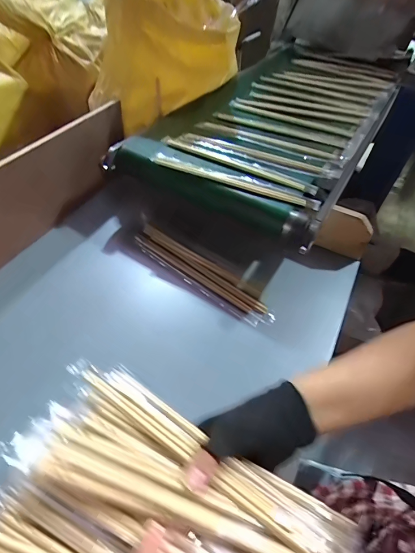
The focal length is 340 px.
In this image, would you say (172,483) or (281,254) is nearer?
(172,483)

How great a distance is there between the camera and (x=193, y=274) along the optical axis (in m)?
0.547

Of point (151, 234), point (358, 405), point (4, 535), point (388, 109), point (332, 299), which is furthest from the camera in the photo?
point (388, 109)

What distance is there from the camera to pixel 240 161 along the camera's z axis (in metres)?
0.535

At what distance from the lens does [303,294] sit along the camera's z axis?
64.4 cm

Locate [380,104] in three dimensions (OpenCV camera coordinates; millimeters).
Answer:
(397, -395, 778)

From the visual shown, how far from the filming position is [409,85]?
788 mm

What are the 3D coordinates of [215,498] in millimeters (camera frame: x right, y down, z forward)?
(6, 176, 269)

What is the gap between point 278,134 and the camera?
2.013ft

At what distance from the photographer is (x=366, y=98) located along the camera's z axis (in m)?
0.764

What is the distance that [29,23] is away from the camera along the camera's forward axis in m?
0.696

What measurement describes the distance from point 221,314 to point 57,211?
0.327m

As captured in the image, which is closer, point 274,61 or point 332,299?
point 332,299

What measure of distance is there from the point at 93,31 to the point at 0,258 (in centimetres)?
62.0

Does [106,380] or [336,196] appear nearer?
[106,380]

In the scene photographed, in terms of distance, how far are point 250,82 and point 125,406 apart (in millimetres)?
719

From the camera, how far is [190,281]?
1.757 feet

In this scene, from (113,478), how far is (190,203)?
0.401 meters

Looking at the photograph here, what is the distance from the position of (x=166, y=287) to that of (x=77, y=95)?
560 mm

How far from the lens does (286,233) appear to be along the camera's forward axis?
1.582ft

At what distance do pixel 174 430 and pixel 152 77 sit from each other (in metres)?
0.585

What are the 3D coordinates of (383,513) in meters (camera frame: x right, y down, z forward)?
(0.202, 0.273, 0.390)

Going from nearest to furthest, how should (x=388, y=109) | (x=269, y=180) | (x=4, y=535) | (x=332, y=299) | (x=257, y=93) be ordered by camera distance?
(x=4, y=535)
(x=269, y=180)
(x=332, y=299)
(x=257, y=93)
(x=388, y=109)
